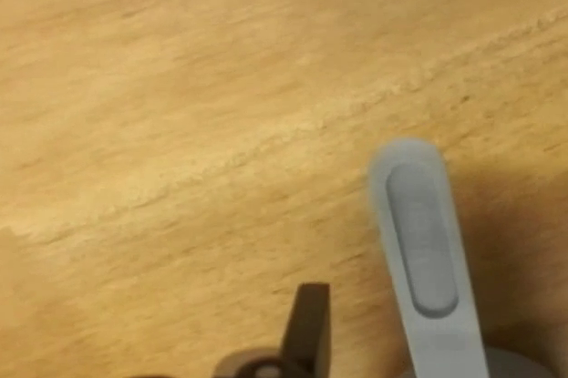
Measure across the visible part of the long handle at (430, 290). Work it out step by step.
Physical size ≈ 1.9 cm
Edge pixels: (396, 298), (470, 281)
Size in pixels = √((470 - 396)² + (298 - 281)²) = 76 px
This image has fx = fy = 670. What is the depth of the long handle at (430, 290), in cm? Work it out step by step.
Distance = focal length · physical size / size in pixels = 670 · 1.9 / 76 = 16.8 cm
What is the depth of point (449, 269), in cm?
16.6
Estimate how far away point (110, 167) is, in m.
0.217
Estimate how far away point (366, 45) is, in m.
0.200
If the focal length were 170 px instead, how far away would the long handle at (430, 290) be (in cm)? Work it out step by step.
Distance = focal length · physical size / size in pixels = 170 · 1.9 / 76 = 4.2 cm
